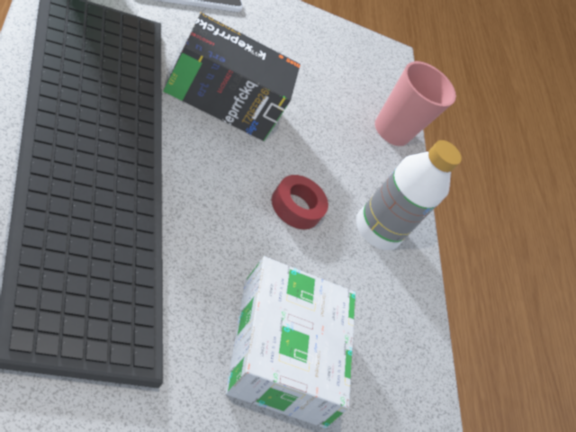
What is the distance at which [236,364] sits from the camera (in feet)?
2.314

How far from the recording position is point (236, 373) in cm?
69.4

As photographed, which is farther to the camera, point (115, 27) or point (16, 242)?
point (115, 27)

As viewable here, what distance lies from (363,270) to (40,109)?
0.352 metres

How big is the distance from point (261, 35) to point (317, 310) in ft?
1.356

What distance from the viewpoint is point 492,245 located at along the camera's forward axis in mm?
2097

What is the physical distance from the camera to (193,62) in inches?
33.42

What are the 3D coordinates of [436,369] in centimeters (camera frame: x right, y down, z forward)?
(14.6, 15.0, 82.6)

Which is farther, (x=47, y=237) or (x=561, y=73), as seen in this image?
(x=561, y=73)

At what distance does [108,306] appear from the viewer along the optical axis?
2.233 feet

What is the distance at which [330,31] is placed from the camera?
109.2cm

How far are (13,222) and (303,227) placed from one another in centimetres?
29.0

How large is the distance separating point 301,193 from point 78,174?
0.238 metres

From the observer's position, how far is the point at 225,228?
0.810m

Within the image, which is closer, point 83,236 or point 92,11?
point 83,236

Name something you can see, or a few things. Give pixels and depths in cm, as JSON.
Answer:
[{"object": "bottle", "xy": [408, 196], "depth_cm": 83.4}]

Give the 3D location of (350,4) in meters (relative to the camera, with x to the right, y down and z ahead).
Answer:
(0.183, -0.620, 2.466)

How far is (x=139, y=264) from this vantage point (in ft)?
2.359
